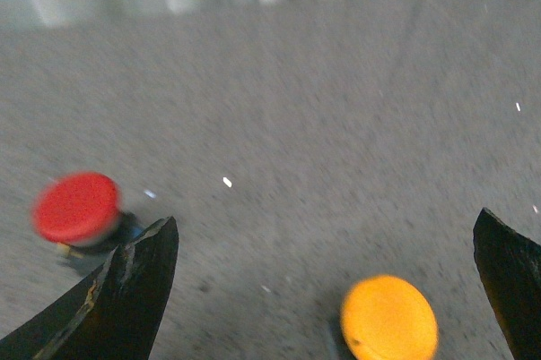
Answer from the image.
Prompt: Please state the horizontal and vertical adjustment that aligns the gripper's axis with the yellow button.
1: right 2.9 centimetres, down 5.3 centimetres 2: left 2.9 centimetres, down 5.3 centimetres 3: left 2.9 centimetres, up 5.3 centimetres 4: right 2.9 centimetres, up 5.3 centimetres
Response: 1: right 2.9 centimetres, down 5.3 centimetres

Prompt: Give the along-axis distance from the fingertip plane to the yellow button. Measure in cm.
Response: 0.7 centimetres.

